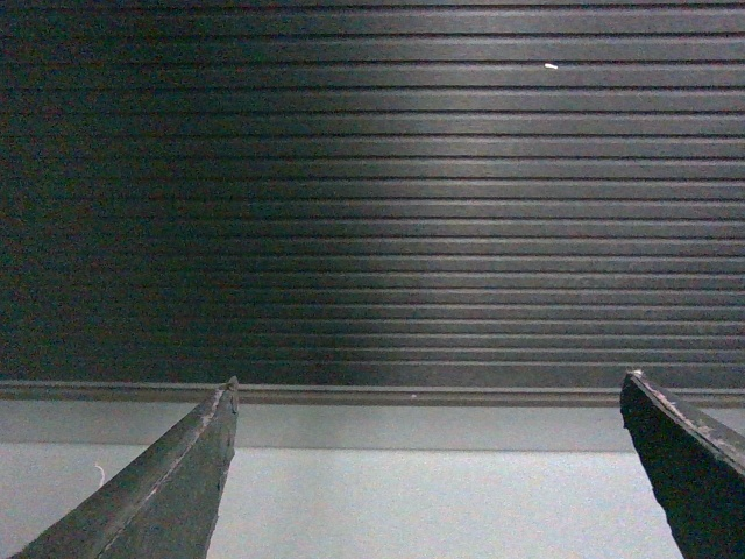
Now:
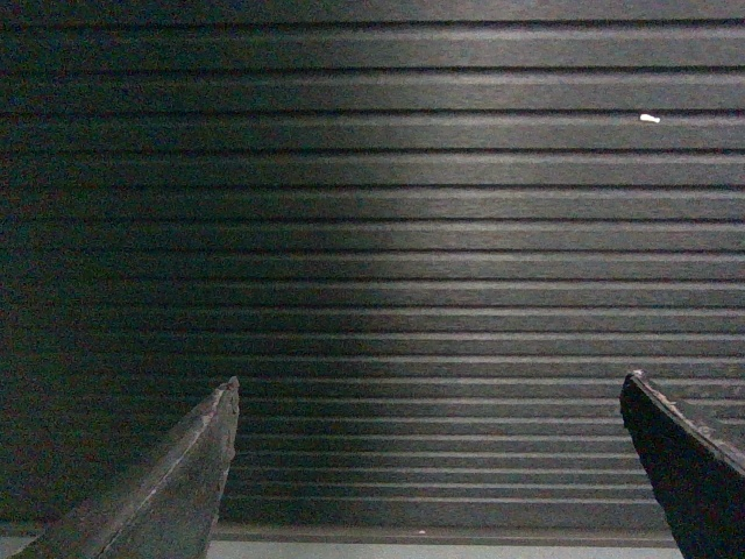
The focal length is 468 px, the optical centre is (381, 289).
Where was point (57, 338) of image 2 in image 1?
[156, 245]
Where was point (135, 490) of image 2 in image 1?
on the gripper
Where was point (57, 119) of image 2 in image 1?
[177, 85]
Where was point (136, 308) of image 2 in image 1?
[215, 220]
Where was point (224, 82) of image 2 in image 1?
[286, 59]
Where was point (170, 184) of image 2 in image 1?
[247, 128]
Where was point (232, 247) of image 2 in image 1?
[285, 173]
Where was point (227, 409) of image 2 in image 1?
on the gripper
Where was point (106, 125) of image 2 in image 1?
[208, 88]
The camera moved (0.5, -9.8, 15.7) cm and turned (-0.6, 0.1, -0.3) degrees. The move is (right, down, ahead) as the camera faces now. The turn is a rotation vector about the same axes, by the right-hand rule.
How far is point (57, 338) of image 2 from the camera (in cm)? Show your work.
In image 1: (156, 245)
Lens distortion: small
With the camera's turn undone = (156, 245) rotated by (0.6, -0.1, 0.3) degrees = (155, 239)
Disparity in y = 239 - 338 = -99 px
Pixels from centre = 239 - 289 = -50 px
Depth = (focal length * move down - pixels from centre * move ahead) / disparity = (468 * (-9.8) - (-50) * 15.7) / (-99) = (-4586.4 - (-785)) / (-99) = -3801.4 / (-99) = 38.4 cm
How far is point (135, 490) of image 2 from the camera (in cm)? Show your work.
In image 1: it moves with the camera, so can't triangulate
Estimated depth: about 7.0 cm
